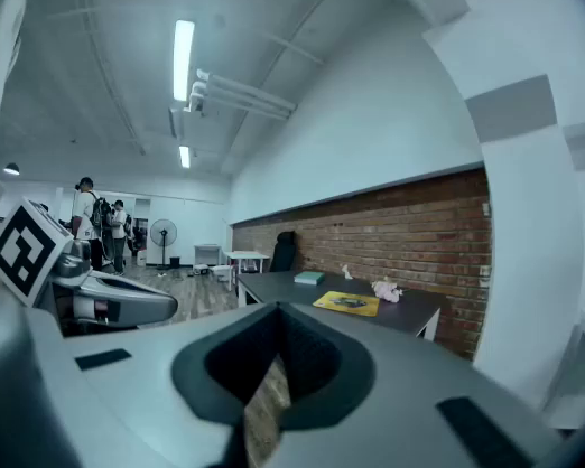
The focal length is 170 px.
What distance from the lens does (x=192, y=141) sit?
3.132 m

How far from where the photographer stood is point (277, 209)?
2243 mm

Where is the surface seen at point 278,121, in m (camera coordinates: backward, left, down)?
(-2.362, 0.208, -1.805)

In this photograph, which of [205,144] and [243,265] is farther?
[205,144]

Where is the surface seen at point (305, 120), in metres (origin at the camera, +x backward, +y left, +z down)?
(-1.734, -0.167, -1.334)

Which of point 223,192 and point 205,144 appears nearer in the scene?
point 205,144

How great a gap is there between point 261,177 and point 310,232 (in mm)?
1530

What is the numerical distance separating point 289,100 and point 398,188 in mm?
2115

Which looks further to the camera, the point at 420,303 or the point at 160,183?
the point at 160,183

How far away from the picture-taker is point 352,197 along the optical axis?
4.506 feet

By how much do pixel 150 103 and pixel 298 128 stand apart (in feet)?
9.523

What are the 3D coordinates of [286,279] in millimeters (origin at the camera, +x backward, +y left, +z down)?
(-1293, 46, 352)

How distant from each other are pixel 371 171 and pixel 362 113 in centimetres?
50.5

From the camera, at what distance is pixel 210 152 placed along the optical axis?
12.130 feet

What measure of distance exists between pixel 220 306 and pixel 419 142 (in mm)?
2866

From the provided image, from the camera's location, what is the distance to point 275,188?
7.612ft

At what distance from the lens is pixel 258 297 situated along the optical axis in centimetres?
86.8

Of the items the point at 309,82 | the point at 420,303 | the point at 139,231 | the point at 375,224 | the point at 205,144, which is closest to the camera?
the point at 420,303

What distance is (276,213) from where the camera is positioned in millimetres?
2373

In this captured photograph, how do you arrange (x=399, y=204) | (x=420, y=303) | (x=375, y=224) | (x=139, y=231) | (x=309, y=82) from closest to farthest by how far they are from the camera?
(x=420, y=303)
(x=399, y=204)
(x=375, y=224)
(x=309, y=82)
(x=139, y=231)

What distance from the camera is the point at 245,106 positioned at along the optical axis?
1.867m

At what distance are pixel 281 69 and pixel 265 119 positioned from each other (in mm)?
997

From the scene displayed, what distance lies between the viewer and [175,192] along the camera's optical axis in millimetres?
4284
